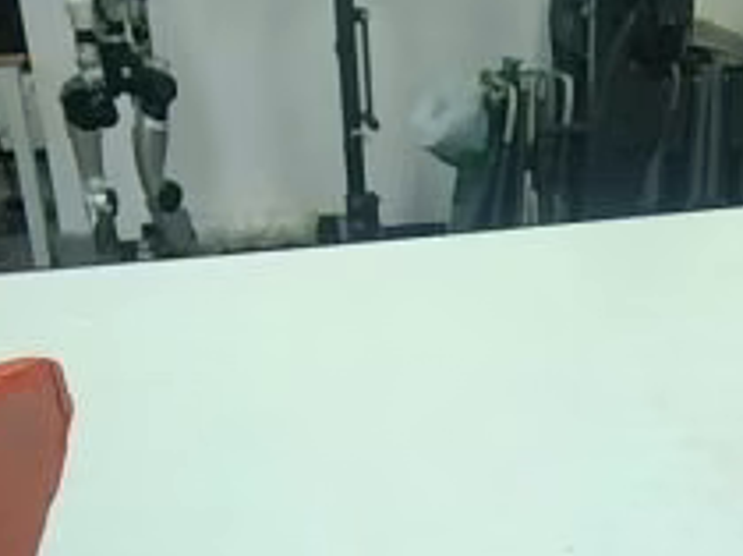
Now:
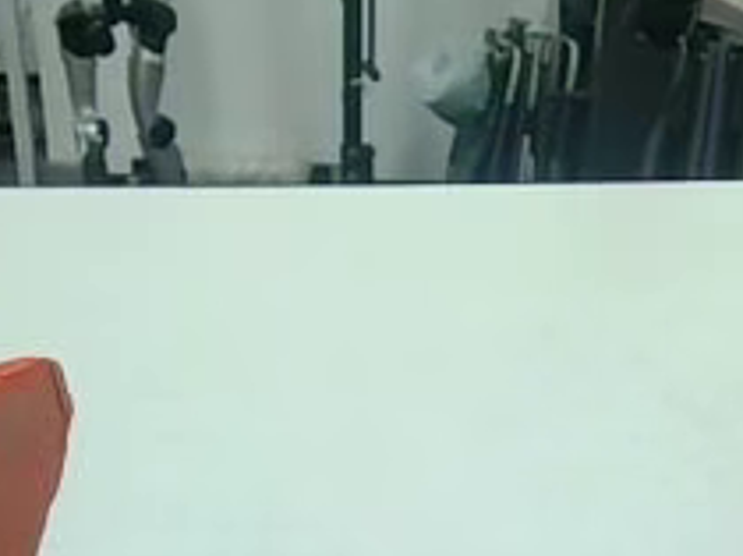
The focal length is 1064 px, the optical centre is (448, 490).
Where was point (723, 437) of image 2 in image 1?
[740, 471]
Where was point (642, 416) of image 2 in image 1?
[657, 455]
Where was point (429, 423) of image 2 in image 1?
[445, 477]
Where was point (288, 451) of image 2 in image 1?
[306, 517]
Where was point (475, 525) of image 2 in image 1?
out of view
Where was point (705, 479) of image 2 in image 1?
[725, 516]
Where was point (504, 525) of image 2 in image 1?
out of view
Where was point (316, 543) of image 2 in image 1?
out of view
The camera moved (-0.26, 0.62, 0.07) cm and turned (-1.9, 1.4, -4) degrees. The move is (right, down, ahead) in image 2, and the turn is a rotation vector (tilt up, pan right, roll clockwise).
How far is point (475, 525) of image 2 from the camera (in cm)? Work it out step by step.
In image 1: out of view, so can't triangulate
Depth ≈ 31.6 cm
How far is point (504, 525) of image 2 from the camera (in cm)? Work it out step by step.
In image 1: out of view, so can't triangulate
Depth ≈ 31.6 cm
